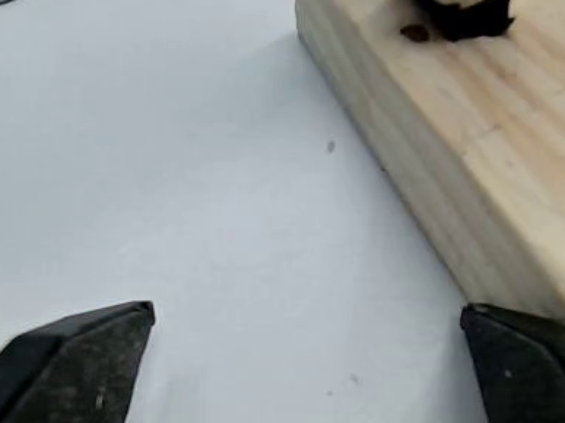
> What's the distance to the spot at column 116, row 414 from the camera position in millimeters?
Close to 80 millimetres.
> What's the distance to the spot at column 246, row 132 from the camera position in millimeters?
Close to 151 millimetres.
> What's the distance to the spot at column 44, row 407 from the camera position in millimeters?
Close to 60 millimetres.
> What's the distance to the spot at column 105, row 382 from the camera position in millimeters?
Close to 74 millimetres.
